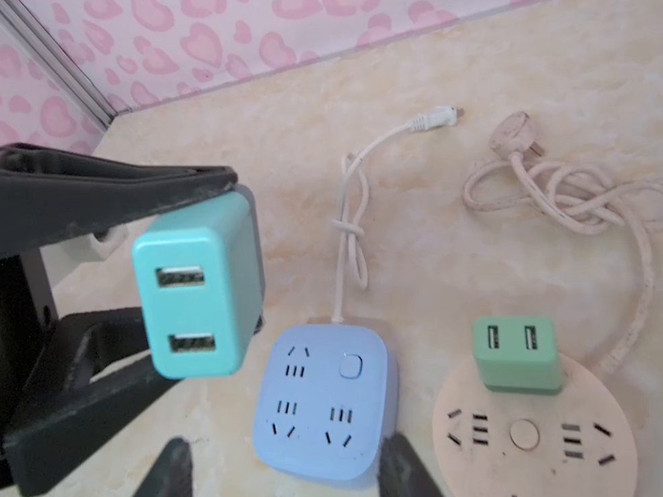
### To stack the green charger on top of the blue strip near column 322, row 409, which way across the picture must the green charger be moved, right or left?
left

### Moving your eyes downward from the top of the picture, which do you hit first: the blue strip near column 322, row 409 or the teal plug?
the teal plug

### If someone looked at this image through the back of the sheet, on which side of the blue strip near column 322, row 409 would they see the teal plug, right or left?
right

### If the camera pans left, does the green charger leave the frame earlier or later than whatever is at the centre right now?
earlier

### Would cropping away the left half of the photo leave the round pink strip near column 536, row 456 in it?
yes

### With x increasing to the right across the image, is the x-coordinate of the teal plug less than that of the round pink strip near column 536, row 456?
yes

